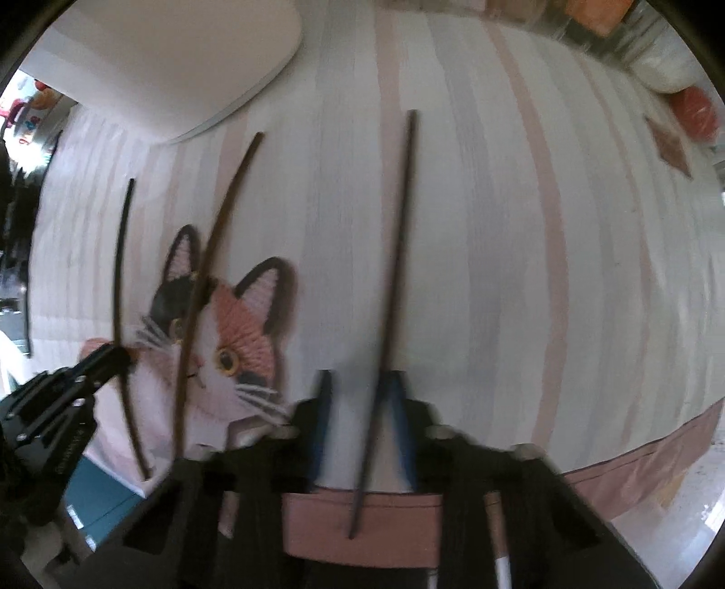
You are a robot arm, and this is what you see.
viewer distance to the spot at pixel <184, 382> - 128 mm
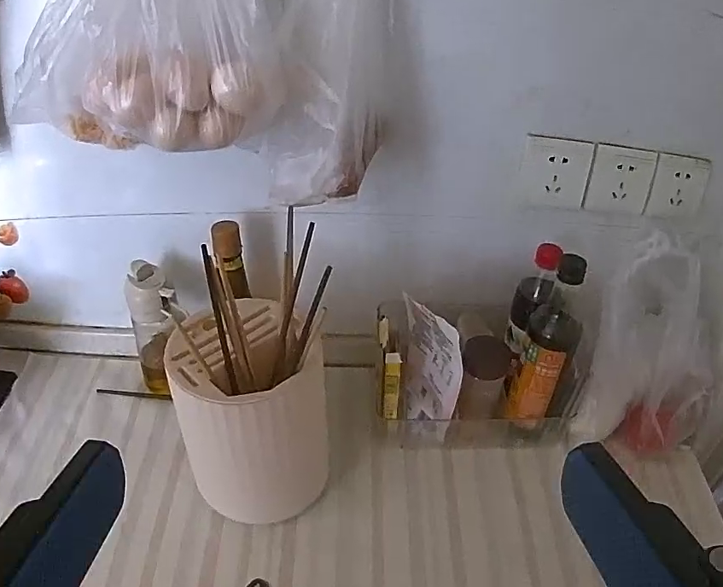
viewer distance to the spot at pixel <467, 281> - 681 mm
